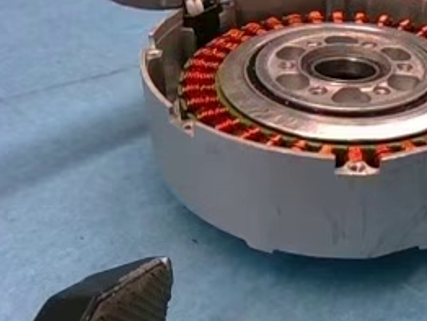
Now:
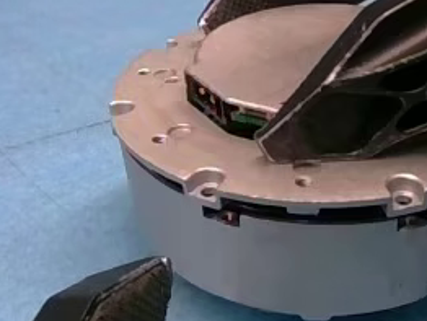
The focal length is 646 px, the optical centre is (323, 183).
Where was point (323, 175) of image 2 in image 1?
moved
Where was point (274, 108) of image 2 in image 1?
moved
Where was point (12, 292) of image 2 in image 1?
[34, 233]
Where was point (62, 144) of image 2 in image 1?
[69, 93]
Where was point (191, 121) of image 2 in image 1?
moved
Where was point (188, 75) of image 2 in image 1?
moved
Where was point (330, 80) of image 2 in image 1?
moved
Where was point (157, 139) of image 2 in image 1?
moved
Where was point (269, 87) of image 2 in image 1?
moved
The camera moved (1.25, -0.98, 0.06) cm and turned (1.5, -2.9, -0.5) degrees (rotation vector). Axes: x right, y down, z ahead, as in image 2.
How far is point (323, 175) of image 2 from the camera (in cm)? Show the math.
In image 1: it moved, so can't triangulate
Depth ~ 11.1 cm
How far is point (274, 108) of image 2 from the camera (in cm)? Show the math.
In image 1: it moved, so can't triangulate
Depth ~ 11.6 cm
